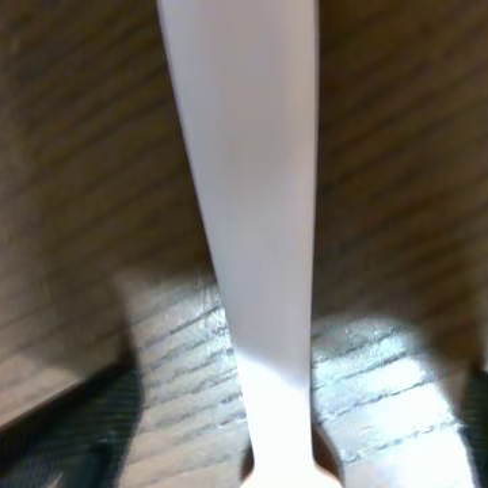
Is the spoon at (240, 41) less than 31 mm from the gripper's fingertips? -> no
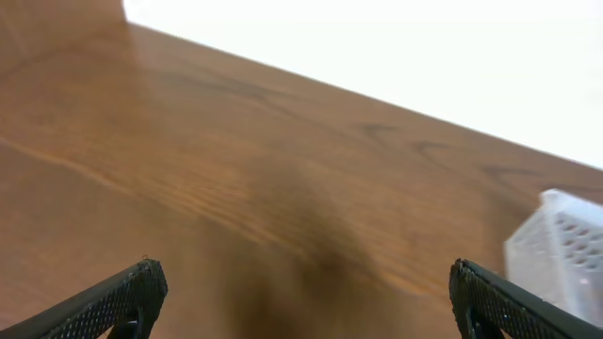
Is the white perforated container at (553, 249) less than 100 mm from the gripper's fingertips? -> no
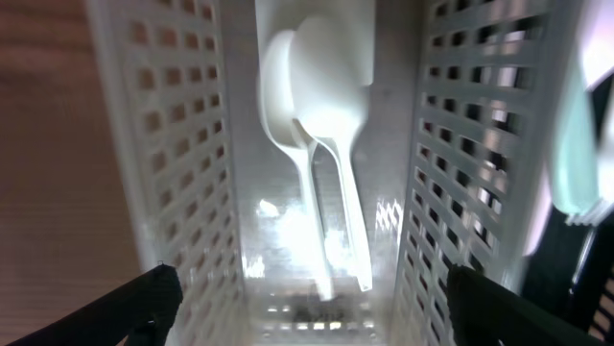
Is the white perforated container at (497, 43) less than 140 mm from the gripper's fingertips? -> yes
